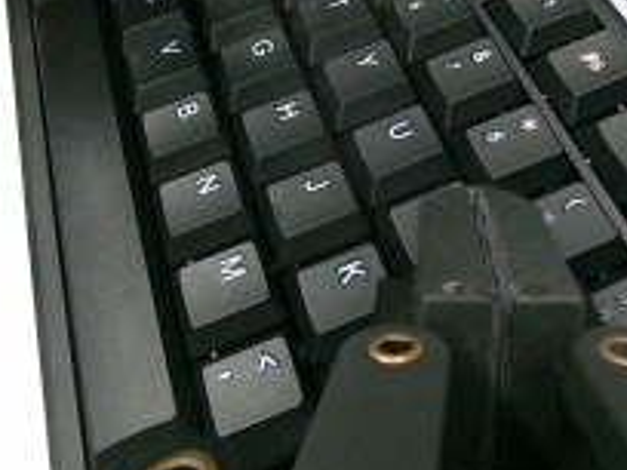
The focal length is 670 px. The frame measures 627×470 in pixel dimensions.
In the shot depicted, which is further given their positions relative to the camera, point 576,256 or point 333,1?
point 333,1

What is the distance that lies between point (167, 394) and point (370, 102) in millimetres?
64

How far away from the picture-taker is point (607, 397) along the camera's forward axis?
0.197 feet

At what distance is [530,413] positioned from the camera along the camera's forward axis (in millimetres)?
74

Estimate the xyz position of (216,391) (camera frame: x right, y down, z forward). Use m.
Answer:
(-0.015, 0.025, 0.112)

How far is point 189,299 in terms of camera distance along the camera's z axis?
12.1 cm

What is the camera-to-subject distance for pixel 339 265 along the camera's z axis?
0.380ft

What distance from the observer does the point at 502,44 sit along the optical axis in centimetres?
13.2

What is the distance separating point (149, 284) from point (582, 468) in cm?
8.2

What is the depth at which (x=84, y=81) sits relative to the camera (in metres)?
0.15

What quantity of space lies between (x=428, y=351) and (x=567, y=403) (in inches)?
0.64

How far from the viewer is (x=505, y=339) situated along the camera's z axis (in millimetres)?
72

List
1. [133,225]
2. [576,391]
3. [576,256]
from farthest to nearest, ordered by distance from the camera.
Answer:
[133,225] → [576,256] → [576,391]

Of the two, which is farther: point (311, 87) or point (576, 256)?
point (311, 87)

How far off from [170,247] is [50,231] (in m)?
0.03

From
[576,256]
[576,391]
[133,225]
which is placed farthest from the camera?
[133,225]

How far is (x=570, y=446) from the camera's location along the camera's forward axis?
0.228 feet

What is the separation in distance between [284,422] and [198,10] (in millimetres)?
100

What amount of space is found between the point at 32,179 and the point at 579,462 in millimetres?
122

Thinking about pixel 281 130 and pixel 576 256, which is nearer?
pixel 576 256

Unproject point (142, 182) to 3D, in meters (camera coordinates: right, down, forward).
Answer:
(-0.034, -0.011, 0.140)

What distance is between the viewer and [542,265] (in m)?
0.07

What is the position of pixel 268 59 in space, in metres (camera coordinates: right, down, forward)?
(-0.009, -0.037, 0.142)
